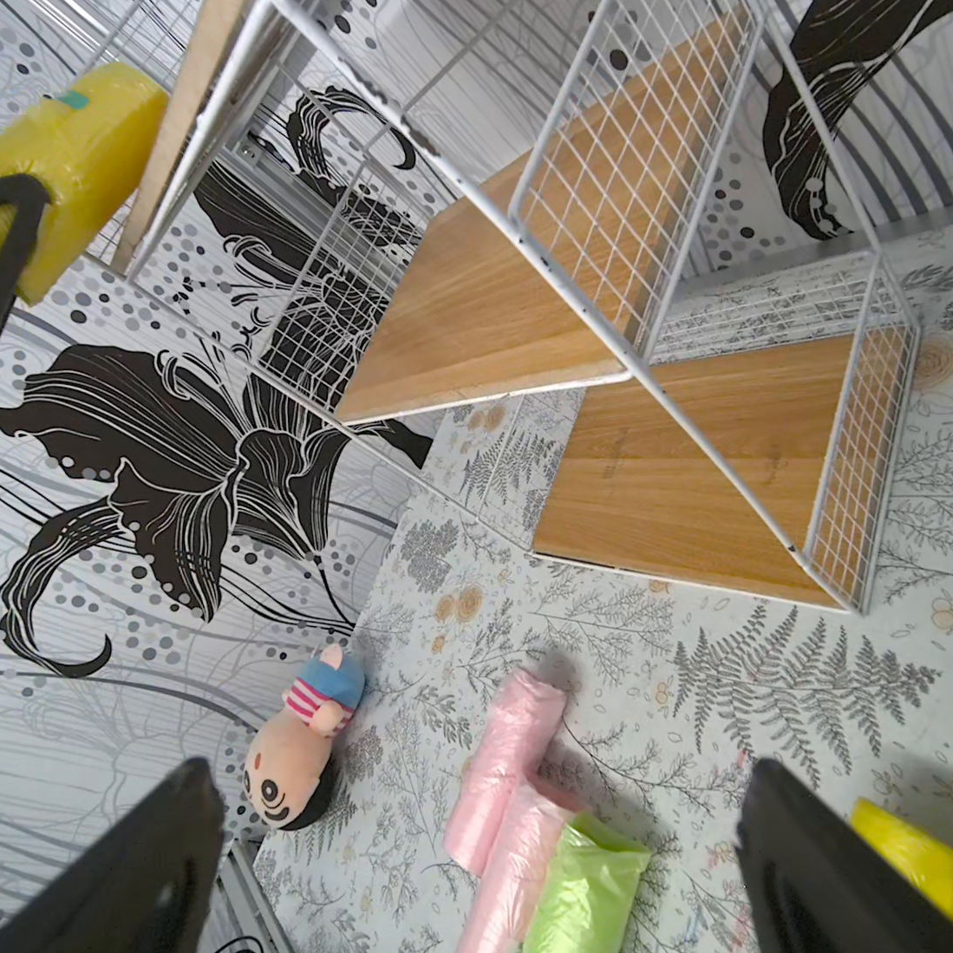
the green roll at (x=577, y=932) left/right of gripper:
Right.
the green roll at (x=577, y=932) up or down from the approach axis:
Down.
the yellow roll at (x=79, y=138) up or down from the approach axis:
Up.
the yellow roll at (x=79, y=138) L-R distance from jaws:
Left: 22 centimetres.
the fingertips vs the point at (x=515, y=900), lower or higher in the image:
Higher.
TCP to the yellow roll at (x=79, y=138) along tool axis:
29 centimetres.
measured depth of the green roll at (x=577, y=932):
35 centimetres.
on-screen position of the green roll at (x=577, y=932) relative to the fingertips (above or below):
Below.
